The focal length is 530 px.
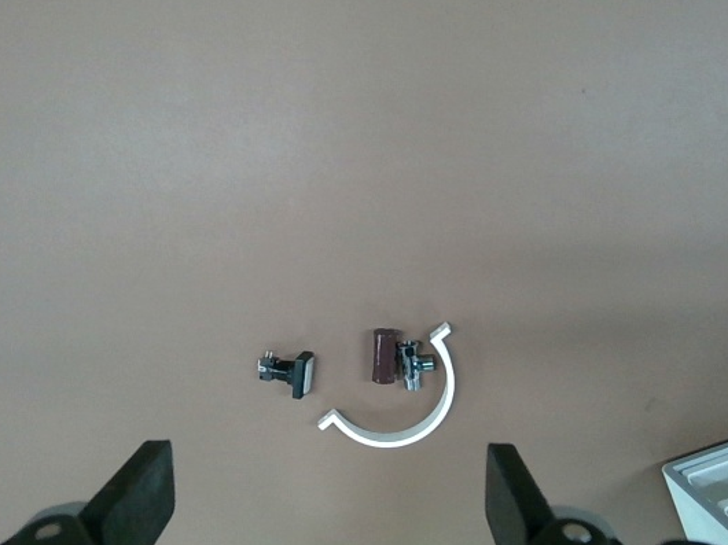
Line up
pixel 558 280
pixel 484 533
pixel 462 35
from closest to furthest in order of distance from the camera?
pixel 462 35, pixel 558 280, pixel 484 533

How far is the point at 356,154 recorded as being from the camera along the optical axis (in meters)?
0.608

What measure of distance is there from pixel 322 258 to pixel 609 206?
33.7 cm

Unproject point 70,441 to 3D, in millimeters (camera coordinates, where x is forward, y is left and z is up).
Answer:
(675, 375, -216)

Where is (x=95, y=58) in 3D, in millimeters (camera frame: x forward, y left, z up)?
(599, 305, 243)

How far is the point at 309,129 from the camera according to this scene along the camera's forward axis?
60.5 centimetres

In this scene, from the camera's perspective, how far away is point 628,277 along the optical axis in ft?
2.041

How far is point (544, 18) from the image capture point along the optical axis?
1.901 feet

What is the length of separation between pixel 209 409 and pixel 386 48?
479 mm

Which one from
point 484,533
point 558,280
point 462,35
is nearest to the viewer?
point 462,35

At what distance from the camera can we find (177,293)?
64.1 cm

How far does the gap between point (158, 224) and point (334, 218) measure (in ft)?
0.684

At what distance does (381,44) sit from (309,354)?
1.200ft

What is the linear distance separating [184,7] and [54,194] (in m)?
0.265

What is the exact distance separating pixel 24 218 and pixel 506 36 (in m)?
0.598

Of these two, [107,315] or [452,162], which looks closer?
[452,162]

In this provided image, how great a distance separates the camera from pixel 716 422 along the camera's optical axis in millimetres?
648

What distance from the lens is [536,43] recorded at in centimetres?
58.4

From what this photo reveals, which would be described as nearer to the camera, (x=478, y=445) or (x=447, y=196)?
(x=447, y=196)

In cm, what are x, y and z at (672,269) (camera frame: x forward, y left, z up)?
(61.9, -36.1, 0.3)

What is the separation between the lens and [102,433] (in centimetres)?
67.2

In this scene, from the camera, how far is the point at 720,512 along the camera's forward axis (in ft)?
1.814
